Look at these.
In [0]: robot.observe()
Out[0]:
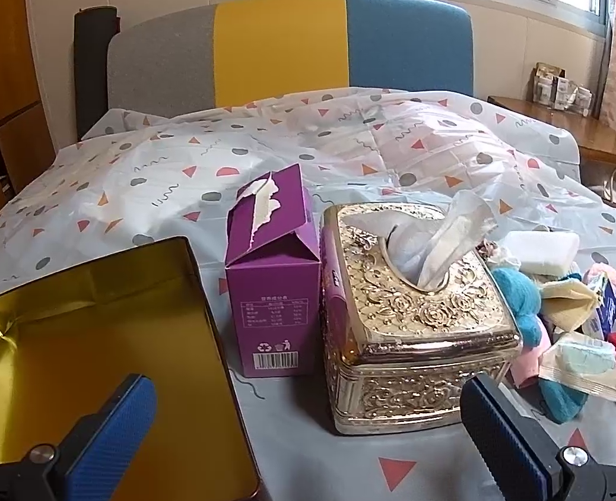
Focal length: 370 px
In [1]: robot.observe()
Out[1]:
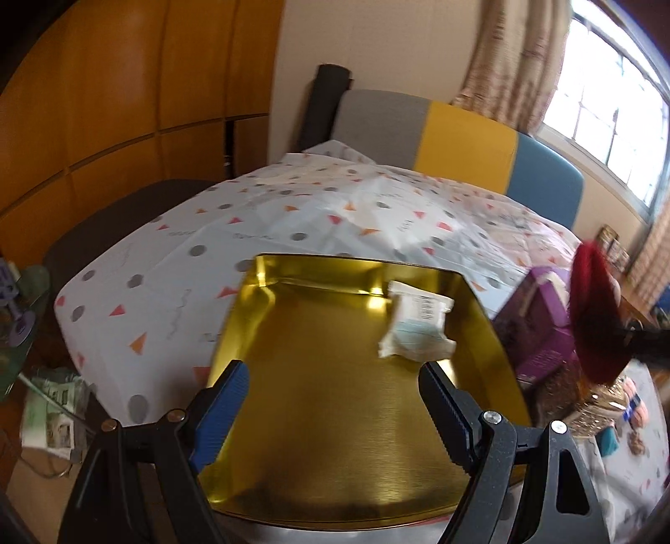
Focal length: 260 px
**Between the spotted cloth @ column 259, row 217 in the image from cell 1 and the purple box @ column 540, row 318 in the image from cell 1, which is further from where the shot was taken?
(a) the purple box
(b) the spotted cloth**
b

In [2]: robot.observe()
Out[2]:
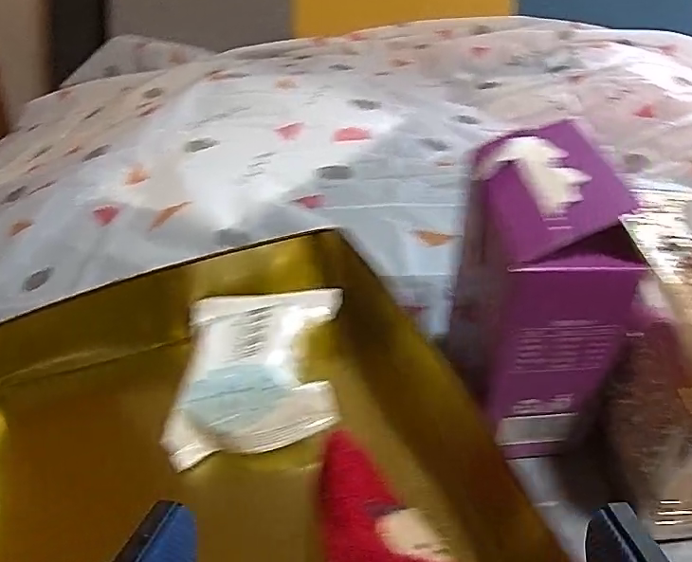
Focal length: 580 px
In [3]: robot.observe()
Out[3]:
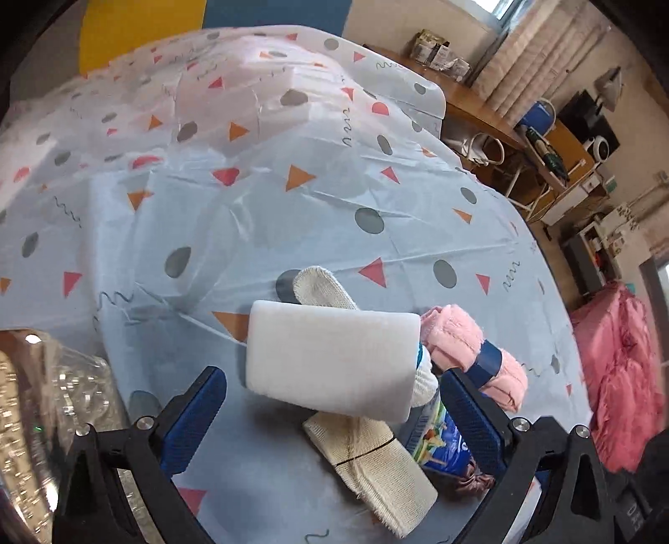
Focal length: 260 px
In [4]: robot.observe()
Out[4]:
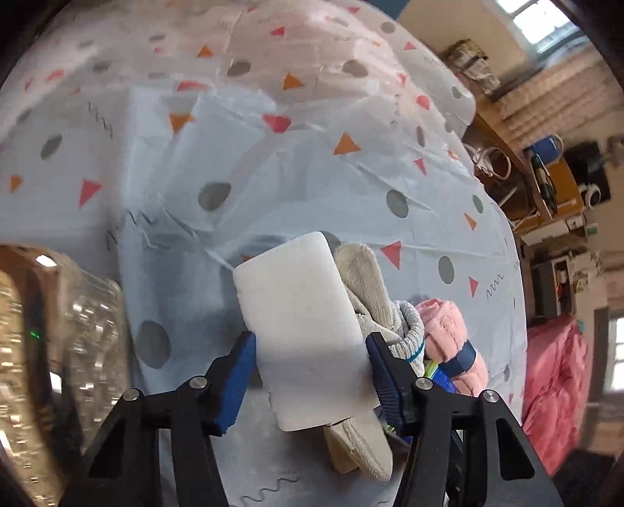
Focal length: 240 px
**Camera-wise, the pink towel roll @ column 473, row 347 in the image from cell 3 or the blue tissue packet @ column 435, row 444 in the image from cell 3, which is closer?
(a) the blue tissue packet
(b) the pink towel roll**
a

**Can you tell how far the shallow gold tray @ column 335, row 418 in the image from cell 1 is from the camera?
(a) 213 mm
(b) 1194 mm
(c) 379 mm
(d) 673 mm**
a

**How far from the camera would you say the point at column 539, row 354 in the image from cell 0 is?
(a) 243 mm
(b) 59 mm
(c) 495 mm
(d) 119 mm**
a

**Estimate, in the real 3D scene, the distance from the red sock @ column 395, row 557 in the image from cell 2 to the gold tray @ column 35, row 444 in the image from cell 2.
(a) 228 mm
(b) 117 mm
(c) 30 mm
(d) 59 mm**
a

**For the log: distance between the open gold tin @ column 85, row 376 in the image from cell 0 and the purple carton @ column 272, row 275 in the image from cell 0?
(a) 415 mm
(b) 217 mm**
b

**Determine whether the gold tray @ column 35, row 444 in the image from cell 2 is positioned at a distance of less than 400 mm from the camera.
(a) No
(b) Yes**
b

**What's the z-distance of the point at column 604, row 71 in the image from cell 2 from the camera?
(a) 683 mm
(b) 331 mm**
a

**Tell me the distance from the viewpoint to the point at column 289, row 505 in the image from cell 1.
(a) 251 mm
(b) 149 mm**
b

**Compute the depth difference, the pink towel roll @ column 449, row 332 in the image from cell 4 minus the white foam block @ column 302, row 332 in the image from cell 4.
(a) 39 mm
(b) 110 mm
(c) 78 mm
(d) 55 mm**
d

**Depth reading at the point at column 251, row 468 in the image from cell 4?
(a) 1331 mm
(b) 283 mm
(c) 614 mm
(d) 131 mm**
d

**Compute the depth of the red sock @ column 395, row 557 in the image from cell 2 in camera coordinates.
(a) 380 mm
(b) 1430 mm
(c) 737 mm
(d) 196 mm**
d

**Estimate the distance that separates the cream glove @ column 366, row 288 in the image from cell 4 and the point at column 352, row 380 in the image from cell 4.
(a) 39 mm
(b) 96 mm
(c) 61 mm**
c

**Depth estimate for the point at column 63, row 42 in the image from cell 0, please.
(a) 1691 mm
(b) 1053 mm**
b

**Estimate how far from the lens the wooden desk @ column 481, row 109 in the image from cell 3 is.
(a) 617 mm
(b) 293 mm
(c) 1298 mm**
a

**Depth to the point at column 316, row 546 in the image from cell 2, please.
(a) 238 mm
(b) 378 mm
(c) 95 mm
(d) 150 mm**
a

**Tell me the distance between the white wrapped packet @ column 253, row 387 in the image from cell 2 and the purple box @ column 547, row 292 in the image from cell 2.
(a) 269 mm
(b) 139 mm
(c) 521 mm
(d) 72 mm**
b

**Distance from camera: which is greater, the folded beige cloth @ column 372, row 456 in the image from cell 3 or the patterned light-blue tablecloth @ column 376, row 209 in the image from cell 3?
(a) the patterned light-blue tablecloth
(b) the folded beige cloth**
a

